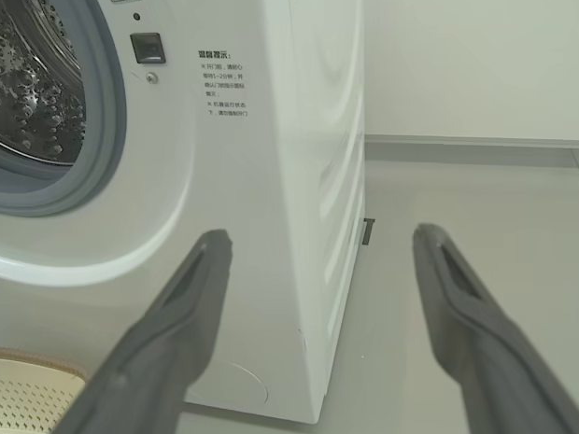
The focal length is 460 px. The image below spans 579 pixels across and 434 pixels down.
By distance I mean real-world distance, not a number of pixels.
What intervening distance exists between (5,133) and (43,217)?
0.127 metres

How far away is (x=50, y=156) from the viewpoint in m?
0.504

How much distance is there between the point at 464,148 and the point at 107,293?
83.8cm

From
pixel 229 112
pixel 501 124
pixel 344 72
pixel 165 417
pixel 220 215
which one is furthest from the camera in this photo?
pixel 501 124

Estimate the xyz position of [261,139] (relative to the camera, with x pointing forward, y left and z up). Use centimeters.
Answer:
(31.6, 1.8, 5.3)

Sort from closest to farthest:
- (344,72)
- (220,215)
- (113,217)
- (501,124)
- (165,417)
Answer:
(165,417) < (220,215) < (113,217) < (344,72) < (501,124)

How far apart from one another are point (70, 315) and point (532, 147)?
0.947 m

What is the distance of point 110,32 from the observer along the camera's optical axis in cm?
31.7

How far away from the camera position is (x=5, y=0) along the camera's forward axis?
1.709ft

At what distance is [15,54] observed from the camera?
522mm

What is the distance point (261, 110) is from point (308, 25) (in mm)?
91

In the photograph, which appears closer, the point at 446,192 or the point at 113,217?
the point at 113,217

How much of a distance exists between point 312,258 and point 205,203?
118 millimetres

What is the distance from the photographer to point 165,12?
294mm

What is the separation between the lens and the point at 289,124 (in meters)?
0.325

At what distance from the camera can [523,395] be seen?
0.221 feet

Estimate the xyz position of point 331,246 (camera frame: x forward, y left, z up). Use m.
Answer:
(0.530, -0.049, -0.034)

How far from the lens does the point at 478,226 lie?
819 mm

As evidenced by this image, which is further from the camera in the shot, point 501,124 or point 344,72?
point 501,124

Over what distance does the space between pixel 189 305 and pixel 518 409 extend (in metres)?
0.056

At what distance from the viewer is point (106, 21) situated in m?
0.313

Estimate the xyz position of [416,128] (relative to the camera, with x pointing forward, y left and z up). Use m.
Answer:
(0.944, -0.267, 0.184)

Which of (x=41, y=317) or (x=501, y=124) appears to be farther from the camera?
(x=501, y=124)
